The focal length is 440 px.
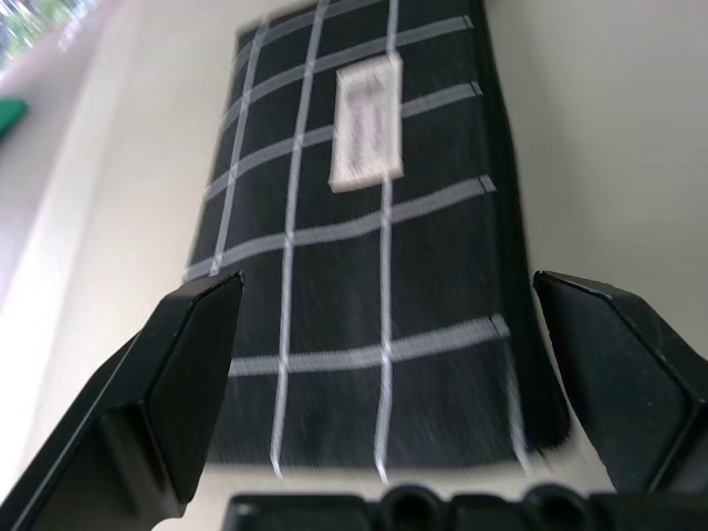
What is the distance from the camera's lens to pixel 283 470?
11.4 centimetres

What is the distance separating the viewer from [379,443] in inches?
4.12

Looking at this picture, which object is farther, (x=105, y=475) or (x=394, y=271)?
(x=394, y=271)

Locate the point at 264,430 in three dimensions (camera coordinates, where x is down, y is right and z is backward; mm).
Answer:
(44, -24, -119)

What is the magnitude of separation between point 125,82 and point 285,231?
0.221 m

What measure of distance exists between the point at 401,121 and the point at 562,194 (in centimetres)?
5.5

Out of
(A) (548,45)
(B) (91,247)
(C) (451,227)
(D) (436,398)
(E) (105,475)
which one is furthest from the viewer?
(B) (91,247)

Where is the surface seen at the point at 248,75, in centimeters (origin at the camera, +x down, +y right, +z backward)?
(-8.8, -4.7, -19.6)

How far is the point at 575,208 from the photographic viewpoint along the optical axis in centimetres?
11.5

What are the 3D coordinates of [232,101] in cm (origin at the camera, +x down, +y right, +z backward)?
(-7.6, -5.4, -19.5)

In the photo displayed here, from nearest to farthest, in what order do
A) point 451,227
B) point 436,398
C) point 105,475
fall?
point 105,475, point 436,398, point 451,227

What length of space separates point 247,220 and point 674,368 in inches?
5.18

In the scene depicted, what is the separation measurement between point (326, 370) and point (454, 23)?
0.132m

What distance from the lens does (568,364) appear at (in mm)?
89

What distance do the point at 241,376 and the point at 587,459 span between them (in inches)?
3.58

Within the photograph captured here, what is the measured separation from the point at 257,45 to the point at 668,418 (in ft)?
0.698

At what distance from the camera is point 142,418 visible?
5.9cm

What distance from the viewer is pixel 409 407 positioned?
103 mm

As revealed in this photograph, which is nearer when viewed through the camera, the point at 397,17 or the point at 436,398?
the point at 436,398

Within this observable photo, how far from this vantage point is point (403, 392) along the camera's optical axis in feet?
0.348

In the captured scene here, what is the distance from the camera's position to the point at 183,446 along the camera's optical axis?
0.068 meters

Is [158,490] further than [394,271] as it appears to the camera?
No

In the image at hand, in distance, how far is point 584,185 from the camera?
0.383 feet
